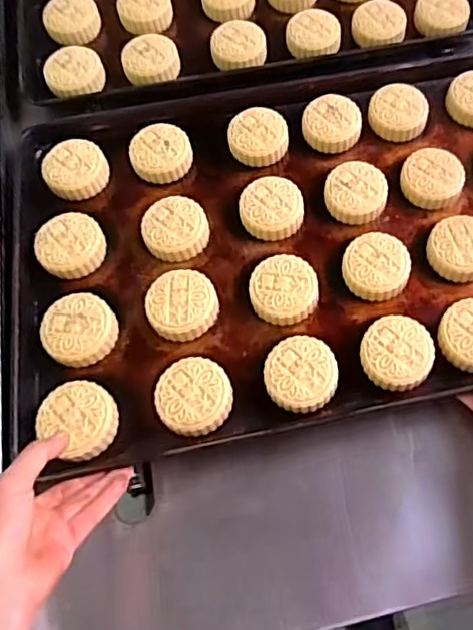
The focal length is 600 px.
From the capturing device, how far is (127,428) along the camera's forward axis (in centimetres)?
58.1

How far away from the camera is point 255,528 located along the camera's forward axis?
0.56 m

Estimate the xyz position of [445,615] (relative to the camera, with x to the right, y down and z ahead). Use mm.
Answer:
(429, 608, 1240)

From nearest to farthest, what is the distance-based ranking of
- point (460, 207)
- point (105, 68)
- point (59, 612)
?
point (59, 612) → point (460, 207) → point (105, 68)

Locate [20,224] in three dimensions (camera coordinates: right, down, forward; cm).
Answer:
(-22.4, -9.7, 65.6)

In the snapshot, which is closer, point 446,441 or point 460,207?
point 446,441

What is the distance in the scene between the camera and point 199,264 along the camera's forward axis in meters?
0.64

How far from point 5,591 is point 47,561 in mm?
39

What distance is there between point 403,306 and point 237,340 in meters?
0.17

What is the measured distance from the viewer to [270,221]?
623 millimetres

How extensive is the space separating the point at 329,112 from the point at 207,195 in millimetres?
168

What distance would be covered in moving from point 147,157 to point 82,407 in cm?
27.8

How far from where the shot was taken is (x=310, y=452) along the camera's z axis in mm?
576

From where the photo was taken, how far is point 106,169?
2.250ft

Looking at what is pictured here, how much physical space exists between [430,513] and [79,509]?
299 millimetres

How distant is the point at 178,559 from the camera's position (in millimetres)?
561

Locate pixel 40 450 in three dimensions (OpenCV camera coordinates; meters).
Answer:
(-0.140, 0.097, 0.469)

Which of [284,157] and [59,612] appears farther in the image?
[284,157]

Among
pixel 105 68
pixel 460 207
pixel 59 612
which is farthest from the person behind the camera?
pixel 105 68

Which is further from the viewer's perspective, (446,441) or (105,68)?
(105,68)

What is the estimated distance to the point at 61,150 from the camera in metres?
0.68

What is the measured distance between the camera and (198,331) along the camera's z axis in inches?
23.44

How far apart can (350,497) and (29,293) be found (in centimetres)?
37.0
